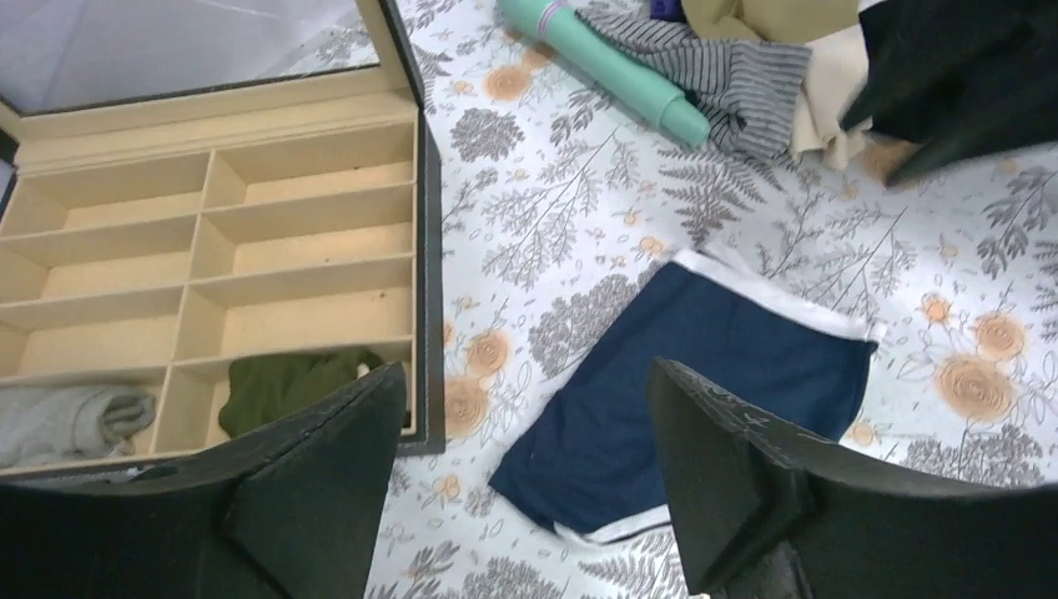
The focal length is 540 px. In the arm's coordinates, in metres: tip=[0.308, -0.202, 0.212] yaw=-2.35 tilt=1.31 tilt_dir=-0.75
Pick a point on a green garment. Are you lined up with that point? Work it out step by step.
Green garment: at (281, 381)
Spot straight below the gripper: (558, 471)
Gap right in the image ≈ -0.164 m
Gap up in the image ≈ 0.048 m
Image right, in the arm's axes = (cos(yaw), sin(yaw)) = (cos(-2.35), sin(-2.35)) = (-0.703, -0.711)
Image up, in the arm's axes = (-sin(yaw), cos(yaw)) = (0.711, -0.703)
Move = gap right × image right + gap up × image up = -0.164 × (-0.703, -0.711) + 0.048 × (0.711, -0.703) = (0.149, 0.083) m
Target = tip + move = (0.308, -0.202) + (0.149, 0.083) = (0.457, -0.119) m
Distance to move = √(0.149² + 0.083²) = 0.171 m
Lined up (within 0.02 m)? 0.171 ≥ 0.02, so no
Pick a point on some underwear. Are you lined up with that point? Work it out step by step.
Underwear: at (710, 317)
Spot straight below the gripper: (558, 471)
Gap right in the image ≈ 0.102 m
Gap up in the image ≈ 0.097 m
Image right, in the arm's axes = (cos(yaw), sin(yaw)) = (cos(-2.35), sin(-2.35)) = (-0.703, -0.711)
Image up, in the arm's axes = (-sin(yaw), cos(yaw)) = (0.711, -0.703)
Move = gap right × image right + gap up × image up = 0.102 × (-0.703, -0.711) + 0.097 × (0.711, -0.703) = (-0.003, -0.141) m
Target = tip + move = (0.308, -0.202) + (-0.003, -0.141) = (0.305, -0.343) m
Distance to move = √((-0.003)² + (-0.141)²) = 0.141 m
Lined up (within 0.02 m)? 0.141 ≥ 0.02, so no
